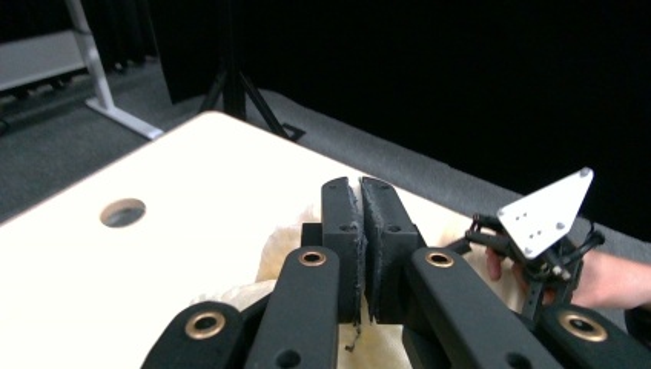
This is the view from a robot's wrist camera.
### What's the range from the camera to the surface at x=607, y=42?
roughly 36.2 inches

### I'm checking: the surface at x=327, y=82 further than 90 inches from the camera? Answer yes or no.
no

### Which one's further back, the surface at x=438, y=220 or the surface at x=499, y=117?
the surface at x=499, y=117

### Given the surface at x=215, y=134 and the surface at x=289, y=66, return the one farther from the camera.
the surface at x=289, y=66

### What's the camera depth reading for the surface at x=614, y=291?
roughly 13.3 inches

